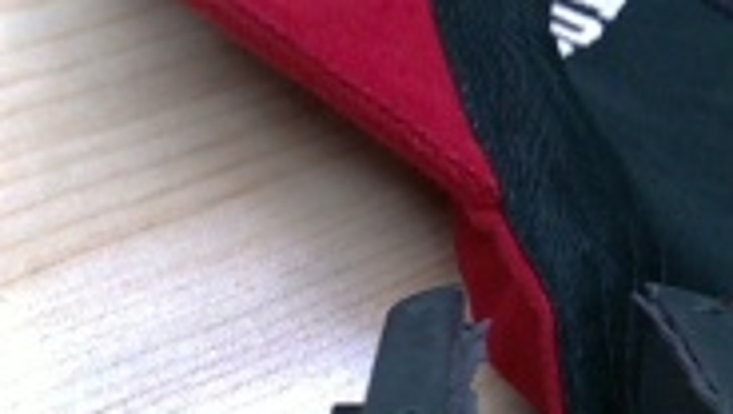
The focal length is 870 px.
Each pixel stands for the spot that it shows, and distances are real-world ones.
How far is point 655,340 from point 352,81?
4.9 cm

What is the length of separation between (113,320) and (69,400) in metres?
0.014

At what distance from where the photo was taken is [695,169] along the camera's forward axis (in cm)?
15.4

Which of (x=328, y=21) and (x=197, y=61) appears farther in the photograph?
(x=197, y=61)

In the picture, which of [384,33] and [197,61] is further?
[197,61]

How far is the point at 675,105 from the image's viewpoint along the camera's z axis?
16.2cm

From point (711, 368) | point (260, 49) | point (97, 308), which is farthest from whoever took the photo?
point (97, 308)

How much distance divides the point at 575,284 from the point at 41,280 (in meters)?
0.086

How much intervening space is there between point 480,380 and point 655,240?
3.7cm

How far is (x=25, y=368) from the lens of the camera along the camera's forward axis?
0.136 m

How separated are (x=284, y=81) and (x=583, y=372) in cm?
8.9

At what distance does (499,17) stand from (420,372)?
0.091 m

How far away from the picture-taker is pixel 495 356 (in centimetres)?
12.4

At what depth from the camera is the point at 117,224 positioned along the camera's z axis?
0.149 meters

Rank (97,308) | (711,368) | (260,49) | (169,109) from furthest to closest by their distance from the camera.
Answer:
(169,109), (97,308), (260,49), (711,368)

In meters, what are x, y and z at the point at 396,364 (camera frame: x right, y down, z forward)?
(0.003, 0.015, 0.084)

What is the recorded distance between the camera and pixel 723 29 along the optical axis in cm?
17.0

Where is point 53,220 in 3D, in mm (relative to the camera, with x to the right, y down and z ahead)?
(-51, 3, 149)

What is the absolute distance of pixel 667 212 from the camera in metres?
0.144

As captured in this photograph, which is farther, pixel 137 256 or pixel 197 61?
pixel 197 61

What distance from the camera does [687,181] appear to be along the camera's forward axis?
0.499ft

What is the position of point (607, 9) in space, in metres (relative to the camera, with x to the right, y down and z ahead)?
(0.048, -0.039, 0.173)

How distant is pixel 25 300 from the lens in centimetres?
14.1
